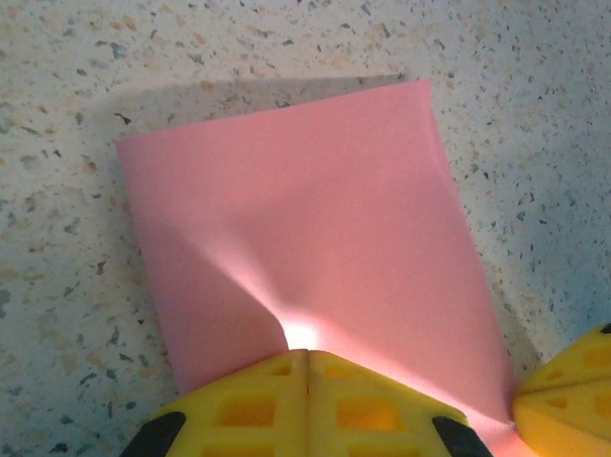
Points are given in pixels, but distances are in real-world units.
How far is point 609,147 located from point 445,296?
11.7cm

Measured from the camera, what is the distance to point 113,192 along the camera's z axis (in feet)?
0.269

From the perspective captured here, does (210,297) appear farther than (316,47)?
No

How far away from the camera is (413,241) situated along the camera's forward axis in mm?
114

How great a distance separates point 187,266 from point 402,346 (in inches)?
2.45

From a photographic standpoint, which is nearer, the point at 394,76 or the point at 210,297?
the point at 210,297

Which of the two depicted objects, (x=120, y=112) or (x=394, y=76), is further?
(x=394, y=76)

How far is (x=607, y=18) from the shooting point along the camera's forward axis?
0.589 ft

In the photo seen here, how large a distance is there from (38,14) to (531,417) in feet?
0.526

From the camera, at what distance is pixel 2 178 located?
2.90 inches

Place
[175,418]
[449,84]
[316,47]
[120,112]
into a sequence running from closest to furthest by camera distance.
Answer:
1. [175,418]
2. [120,112]
3. [316,47]
4. [449,84]

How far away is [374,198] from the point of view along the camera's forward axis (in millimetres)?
109

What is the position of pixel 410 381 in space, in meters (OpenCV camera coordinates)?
(0.029, 0.042, 0.108)

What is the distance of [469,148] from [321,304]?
0.074 m

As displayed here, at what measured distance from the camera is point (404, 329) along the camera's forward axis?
10.9 centimetres

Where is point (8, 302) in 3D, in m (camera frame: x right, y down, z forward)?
(-0.055, 0.014, 0.072)

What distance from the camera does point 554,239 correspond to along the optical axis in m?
0.145

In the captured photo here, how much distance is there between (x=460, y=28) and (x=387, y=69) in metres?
0.039

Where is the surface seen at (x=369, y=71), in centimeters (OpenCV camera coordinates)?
(1.9, -4.6, 11.5)

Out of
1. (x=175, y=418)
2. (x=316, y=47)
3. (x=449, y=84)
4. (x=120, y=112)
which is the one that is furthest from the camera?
(x=449, y=84)

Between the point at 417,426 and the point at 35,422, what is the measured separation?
6.9cm

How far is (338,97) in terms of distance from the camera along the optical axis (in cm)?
10.8

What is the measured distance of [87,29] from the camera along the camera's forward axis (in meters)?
0.083
